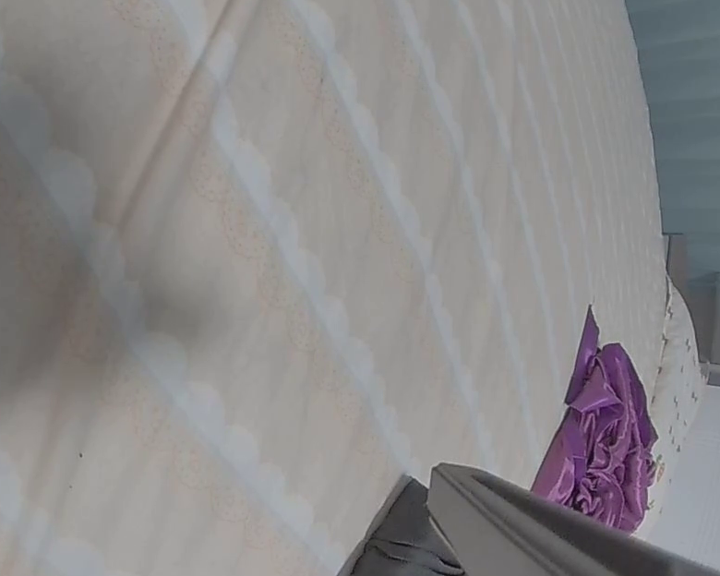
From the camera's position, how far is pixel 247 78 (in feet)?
0.581

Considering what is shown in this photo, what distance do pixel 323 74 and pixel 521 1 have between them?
1.029 ft

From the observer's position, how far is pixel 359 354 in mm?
254

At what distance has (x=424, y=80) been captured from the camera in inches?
11.02

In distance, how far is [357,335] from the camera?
0.251 meters

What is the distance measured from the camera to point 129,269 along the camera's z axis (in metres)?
0.147

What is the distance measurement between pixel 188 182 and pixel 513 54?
0.342 metres

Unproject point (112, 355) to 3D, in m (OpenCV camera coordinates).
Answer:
(-0.081, 0.024, 0.145)

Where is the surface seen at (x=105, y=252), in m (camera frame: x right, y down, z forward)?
(-0.081, -0.011, 0.139)

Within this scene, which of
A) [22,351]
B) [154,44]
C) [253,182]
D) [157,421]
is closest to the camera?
[22,351]

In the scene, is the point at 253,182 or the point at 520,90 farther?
the point at 520,90

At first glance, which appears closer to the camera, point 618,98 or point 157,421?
point 157,421

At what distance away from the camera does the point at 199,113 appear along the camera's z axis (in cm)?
16.1

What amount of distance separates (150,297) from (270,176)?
7.2 centimetres

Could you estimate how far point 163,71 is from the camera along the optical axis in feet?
0.482

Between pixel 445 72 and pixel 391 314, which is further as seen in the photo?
pixel 445 72

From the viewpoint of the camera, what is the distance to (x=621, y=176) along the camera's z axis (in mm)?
805

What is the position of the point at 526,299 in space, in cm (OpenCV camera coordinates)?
(15.0, 1.1, 44.1)

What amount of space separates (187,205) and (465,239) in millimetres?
217

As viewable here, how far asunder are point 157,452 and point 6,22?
0.520 feet

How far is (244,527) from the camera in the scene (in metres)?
0.205

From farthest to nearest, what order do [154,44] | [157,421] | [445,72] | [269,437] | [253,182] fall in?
[445,72], [269,437], [253,182], [157,421], [154,44]

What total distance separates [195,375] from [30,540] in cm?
8.5
